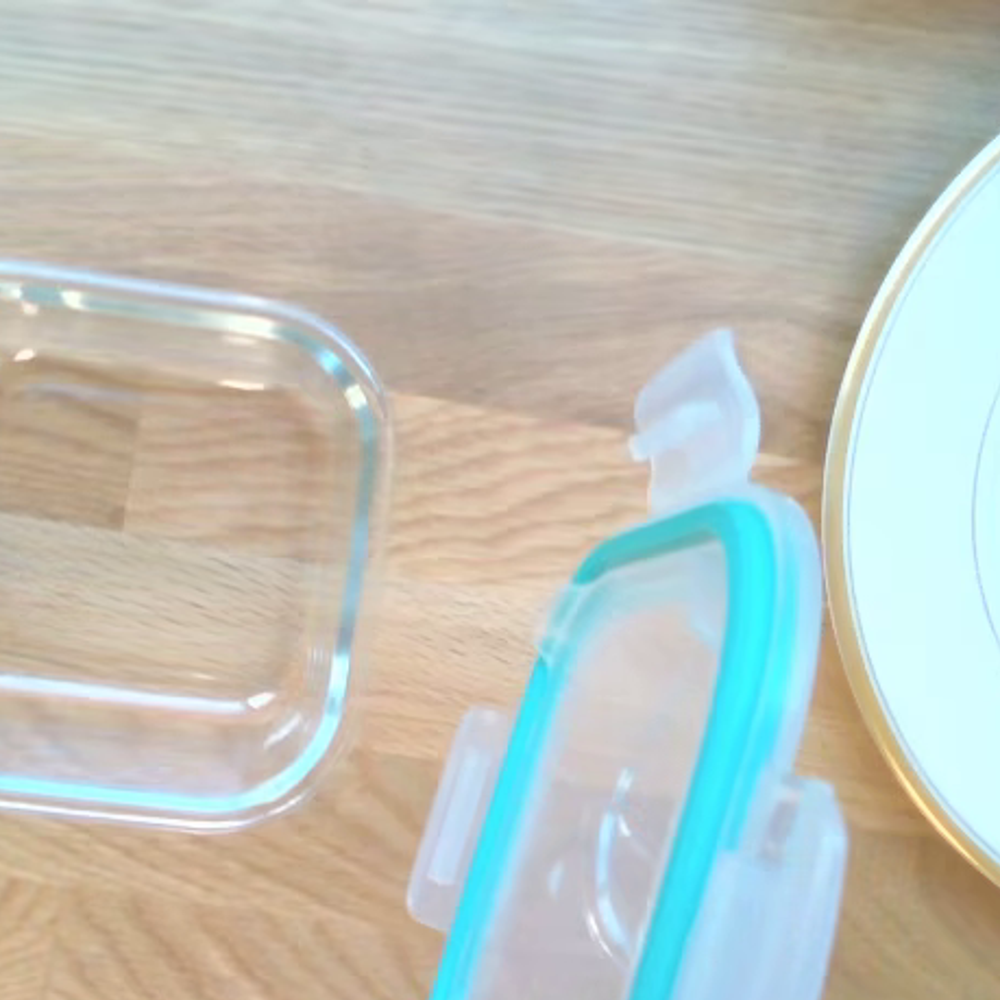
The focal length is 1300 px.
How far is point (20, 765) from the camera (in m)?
0.364
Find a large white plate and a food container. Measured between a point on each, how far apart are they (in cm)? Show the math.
Large white plate: at (979, 545), depth ~ 36.0 cm
Food container: at (96, 545), depth ~ 36.0 cm
Offset across the image ~ 24.2 cm
Depth offset = 36.0 - 36.0 = 0.0 cm
Straight-line distance = sqrt(offset across the image**2 + depth offset**2) = sqrt(24.2**2 + 0.0**2) = 24.2 cm
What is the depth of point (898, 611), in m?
0.357
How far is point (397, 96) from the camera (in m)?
0.355
